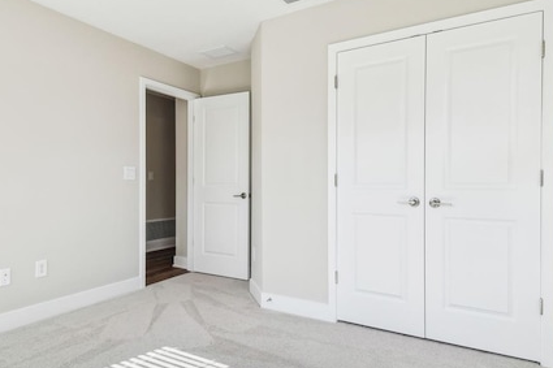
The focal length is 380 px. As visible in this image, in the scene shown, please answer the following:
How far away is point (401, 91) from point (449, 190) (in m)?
0.74

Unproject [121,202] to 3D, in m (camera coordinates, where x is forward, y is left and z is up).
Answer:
(3.58, 1.49, -0.18)

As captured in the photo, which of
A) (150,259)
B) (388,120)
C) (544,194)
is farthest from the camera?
(150,259)

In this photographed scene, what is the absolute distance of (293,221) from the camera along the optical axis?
3126mm

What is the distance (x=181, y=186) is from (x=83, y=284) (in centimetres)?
177

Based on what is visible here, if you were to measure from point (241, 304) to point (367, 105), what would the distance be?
1937mm

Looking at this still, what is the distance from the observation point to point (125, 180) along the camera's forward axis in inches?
143

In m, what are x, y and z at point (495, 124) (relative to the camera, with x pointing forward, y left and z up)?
(2.41, -1.32, 0.36)

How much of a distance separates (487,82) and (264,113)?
163 centimetres

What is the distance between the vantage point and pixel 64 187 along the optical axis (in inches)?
121

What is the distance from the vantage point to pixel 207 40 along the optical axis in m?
3.73

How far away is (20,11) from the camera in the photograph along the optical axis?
2783 millimetres

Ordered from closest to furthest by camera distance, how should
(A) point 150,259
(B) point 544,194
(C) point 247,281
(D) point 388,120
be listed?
(B) point 544,194 → (D) point 388,120 → (C) point 247,281 → (A) point 150,259

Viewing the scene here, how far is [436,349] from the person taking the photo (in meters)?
2.45

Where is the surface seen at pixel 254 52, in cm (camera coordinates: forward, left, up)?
(362, 22, 123)

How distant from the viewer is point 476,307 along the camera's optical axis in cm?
245

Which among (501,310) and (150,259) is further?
(150,259)

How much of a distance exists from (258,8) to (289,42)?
0.36m

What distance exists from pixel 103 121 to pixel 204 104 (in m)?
1.25

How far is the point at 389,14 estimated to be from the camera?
2754 millimetres

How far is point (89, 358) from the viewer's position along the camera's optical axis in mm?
2213

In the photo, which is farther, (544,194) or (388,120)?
(388,120)
